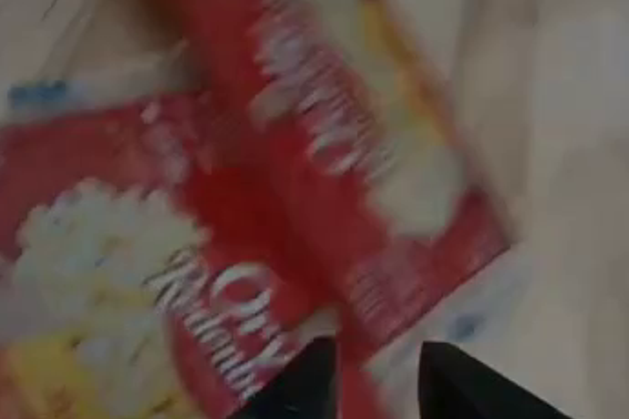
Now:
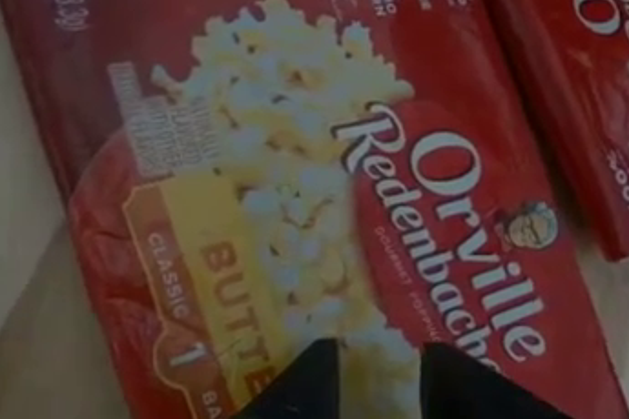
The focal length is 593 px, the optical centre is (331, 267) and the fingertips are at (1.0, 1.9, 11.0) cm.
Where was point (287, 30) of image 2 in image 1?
[98, 206]
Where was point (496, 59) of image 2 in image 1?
[272, 200]
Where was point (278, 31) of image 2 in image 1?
[91, 209]
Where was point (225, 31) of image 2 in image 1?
[46, 217]
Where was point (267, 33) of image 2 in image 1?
[82, 212]
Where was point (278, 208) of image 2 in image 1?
[105, 353]
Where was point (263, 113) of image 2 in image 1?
[85, 278]
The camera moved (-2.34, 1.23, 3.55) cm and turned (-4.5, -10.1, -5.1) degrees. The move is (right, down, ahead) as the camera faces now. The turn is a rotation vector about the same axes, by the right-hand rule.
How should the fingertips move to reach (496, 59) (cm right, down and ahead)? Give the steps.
In image 1: (272, 200)
Lens distortion: small
Without the rotation = (272, 200) rotated by (4.5, 10.1, 5.1) degrees = (385, 152)
Parallax in x = 385 − 496 = -111 px
Pixels from centre = 385 − 331 = 54 px
Depth = (focal length × move right − pixels from centre × move ahead) ÷ parallax = (593 × (-2.34) − 54 × 3.55) ÷ (-111) = (-1387.62 − 191.7) ÷ (-111) = -1579.32 ÷ (-111) = 14.2 cm
Right of the camera = (x − centre x) × depth ÷ focal length = (496 − 331) × 14.2 ÷ 593 = 4.0 cm
Down from the camera = (y − centre y) × depth ÷ focal length = (59 − 267) × 14.2 ÷ 593 = -5.0 cm
From the fingertips = (right, down, depth) − fingertips = (4.0, -5.0, 14.2) − (1.0, 1.9, 11.0) = (3.0, -6.9, 3.2) cm
Is that point where the fingertips would close? no
